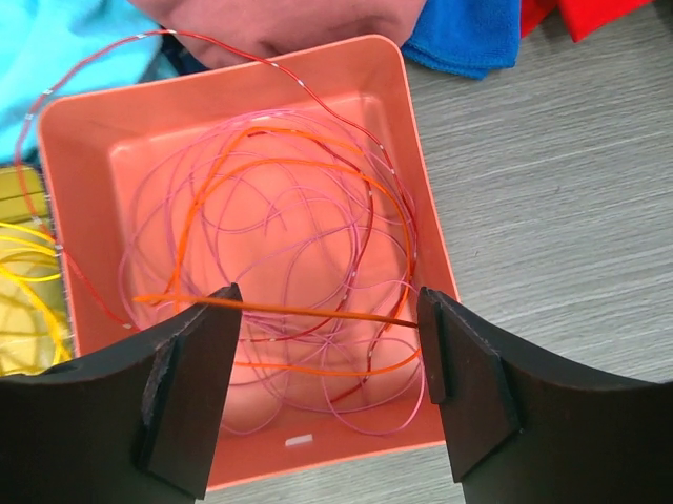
the orange tray at pixel [347, 455] distance from viewpoint (centimeters) = 18.1
estimated depth of the point at [130, 458] (centimeters) = 7.3
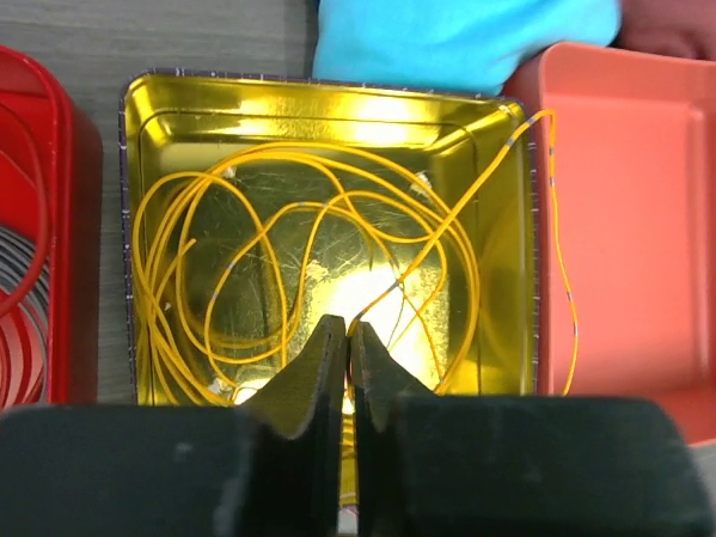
the gold tin at pixel [154, 115] distance from viewpoint (centimeters) = 19.7
estimated depth of the point at [140, 495] (centimeters) = 3.0
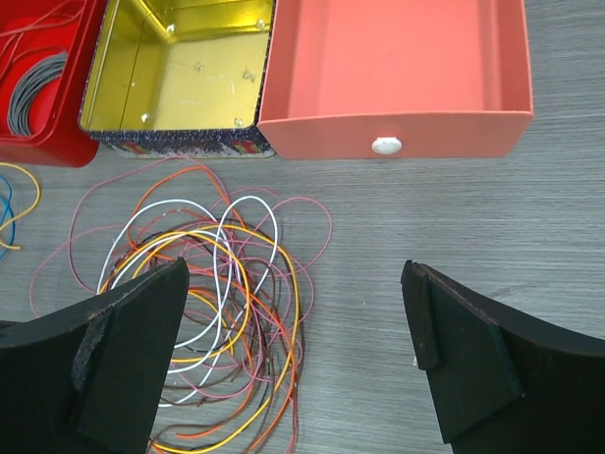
the grey coil at pixel [29, 90] distance from viewpoint (centimeters) = 41.7
estimated depth of the point at [599, 177] (centimeters) = 27.8
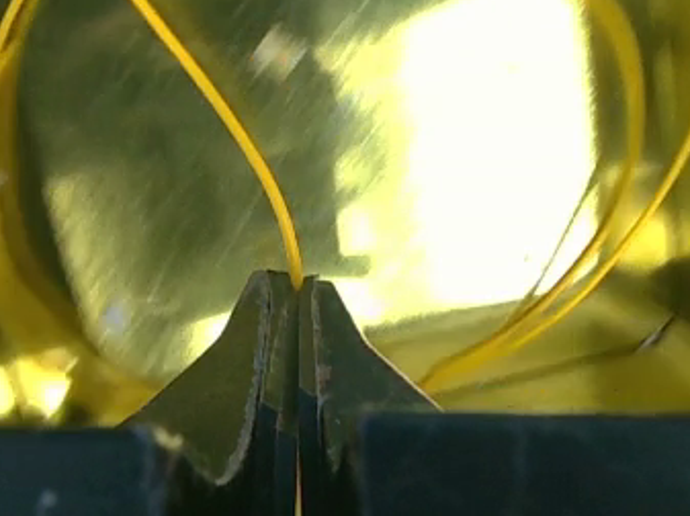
the point at [185, 205] distance from viewpoint (centimeters) = 18.7
estimated depth of the point at [193, 89] (centimeters) = 17.9
